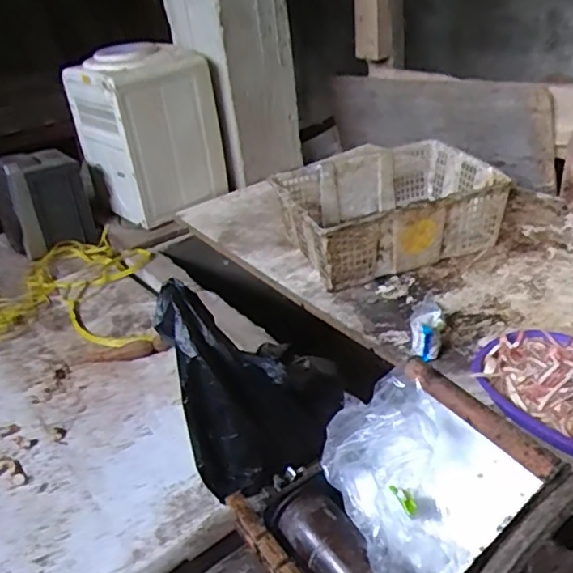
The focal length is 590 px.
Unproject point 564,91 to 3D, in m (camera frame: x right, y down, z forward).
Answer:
(0.683, -0.480, 1.454)

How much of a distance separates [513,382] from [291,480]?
18.17 inches

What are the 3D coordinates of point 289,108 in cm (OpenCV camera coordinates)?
(0.9, -55.2, 182.9)

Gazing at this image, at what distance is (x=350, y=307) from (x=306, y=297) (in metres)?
0.104

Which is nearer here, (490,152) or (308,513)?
(308,513)

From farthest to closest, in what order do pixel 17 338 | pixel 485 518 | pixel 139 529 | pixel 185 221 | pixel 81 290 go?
pixel 185 221
pixel 81 290
pixel 17 338
pixel 139 529
pixel 485 518

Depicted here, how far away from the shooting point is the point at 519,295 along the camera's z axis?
1198 millimetres

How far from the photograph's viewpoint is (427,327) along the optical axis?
1.043 metres

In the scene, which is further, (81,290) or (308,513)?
(81,290)

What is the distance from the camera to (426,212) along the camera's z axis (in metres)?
1.247

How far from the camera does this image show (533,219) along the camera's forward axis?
1.470 m

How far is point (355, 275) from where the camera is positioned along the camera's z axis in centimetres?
128.3

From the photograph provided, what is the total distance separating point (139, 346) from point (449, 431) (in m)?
0.811

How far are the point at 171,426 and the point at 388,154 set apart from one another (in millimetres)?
911

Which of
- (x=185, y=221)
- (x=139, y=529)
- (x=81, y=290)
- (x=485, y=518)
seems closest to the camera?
(x=485, y=518)

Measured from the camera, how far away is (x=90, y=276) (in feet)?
4.984

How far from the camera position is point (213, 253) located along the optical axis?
1.666 m

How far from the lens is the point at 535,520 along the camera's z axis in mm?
384

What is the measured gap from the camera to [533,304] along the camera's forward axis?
1.167m

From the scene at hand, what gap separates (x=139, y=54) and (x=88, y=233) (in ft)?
1.667

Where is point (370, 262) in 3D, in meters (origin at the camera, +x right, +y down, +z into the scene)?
(0.180, -0.051, 1.274)

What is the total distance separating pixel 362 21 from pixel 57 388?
1484 mm

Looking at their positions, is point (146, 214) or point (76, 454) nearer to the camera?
point (76, 454)
